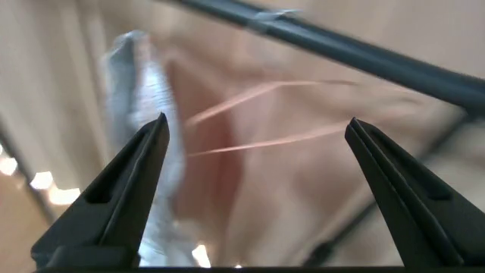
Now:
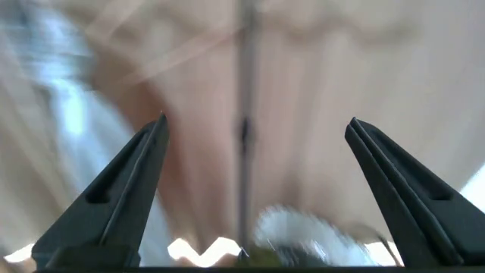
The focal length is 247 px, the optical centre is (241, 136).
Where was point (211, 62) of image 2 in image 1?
[304, 128]
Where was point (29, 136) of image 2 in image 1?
[99, 126]
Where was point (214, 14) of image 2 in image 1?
[332, 87]
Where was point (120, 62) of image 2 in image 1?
[207, 96]
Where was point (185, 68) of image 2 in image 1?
[272, 124]
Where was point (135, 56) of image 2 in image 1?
[224, 97]
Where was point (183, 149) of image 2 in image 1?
[235, 188]
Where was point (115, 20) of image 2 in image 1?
[219, 58]
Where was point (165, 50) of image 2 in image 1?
[259, 102]
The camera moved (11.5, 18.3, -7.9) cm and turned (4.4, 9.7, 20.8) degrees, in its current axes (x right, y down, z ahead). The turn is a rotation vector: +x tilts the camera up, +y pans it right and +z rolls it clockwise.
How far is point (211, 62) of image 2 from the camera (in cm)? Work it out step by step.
Same point in image 1: (304, 128)
Lens distortion: small
Without the rotation = (304, 128) rotated by (-4.4, -9.7, -20.8) degrees = (258, 133)
Parallax in y = 133 - 62 = 71 px
Pixels from centre = 133 - 136 = -3 px
Depth = (focal length · move down - pixels from centre · move ahead) / parallax = (247 · 18.3 - (-3) · (-7.9)) / 71 = (4520.1 - 23.7) / 71 = 4496.4 / 71 = 63.3 cm
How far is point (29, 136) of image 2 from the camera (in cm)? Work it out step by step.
Same point in image 1: (99, 126)
Lens distortion: small
Without the rotation = (99, 126) rotated by (-4.4, -9.7, -20.8) degrees = (46, 211)
Parallax in y = 211 - 136 = 75 px
Pixels from centre = 211 - 136 = 75 px
Depth = (focal length · move down - pixels from centre · move ahead) / parallax = (247 · 18.3 - 75 · (-7.9)) / 75 = (4520.1 - (-592.5)) / 75 = 5112.6 / 75 = 68.2 cm
